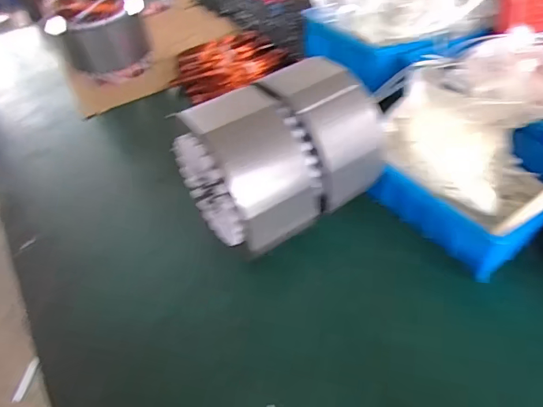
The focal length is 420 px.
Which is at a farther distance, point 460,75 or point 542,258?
point 460,75

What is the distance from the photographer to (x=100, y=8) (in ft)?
2.256

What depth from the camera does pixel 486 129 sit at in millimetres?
381

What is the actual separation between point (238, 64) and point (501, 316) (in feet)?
1.716

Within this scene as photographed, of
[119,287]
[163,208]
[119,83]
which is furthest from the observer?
[163,208]

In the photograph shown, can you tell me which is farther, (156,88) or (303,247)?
(156,88)

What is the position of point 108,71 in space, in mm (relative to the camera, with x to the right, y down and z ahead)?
(-285, -232, 729)

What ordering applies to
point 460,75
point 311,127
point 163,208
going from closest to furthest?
point 311,127, point 460,75, point 163,208

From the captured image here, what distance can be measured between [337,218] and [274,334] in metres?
0.131

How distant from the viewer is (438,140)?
391 millimetres

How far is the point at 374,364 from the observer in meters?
0.390

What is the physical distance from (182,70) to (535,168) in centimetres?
57.5

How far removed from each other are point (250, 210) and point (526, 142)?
29.5cm

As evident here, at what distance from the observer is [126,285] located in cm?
41.5

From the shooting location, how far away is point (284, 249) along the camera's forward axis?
392mm

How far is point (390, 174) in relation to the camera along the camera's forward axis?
0.420 metres

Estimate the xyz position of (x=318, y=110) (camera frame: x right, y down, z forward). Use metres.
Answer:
(0.042, -0.082, 0.365)

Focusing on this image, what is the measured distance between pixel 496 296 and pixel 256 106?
0.294 metres

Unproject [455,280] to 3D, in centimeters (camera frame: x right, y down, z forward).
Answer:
(18.4, 7.7, 41.6)

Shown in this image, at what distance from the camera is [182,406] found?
0.334m

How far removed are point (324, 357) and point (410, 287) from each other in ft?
0.369

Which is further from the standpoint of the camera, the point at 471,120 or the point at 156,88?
the point at 156,88

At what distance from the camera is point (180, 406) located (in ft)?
1.096
